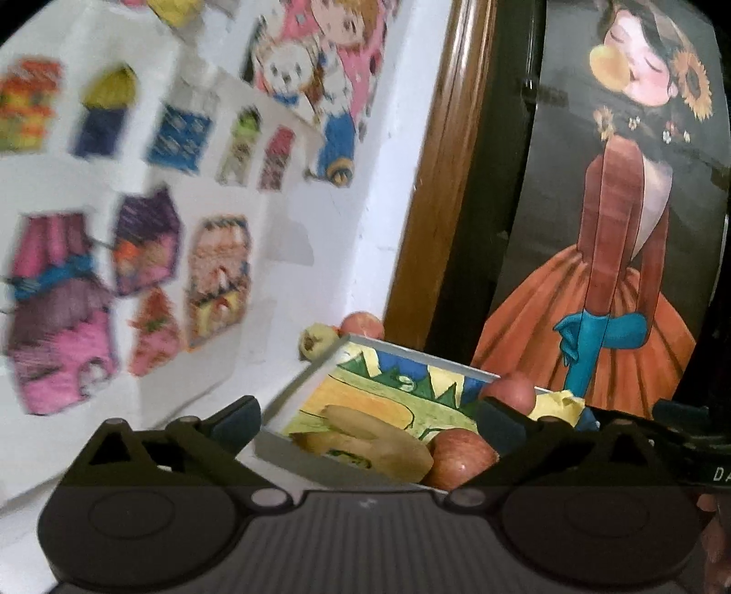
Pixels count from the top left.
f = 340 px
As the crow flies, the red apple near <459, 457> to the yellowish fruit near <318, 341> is 0.254 m.
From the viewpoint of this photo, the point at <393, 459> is 0.211 m away.
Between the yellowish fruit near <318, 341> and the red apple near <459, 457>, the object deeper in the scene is the yellowish fruit.
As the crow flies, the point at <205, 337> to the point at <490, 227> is 0.614 m.
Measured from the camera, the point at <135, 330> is 0.179 m away.
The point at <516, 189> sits 0.637 m from the camera.
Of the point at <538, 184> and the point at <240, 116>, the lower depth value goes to the point at <240, 116>.
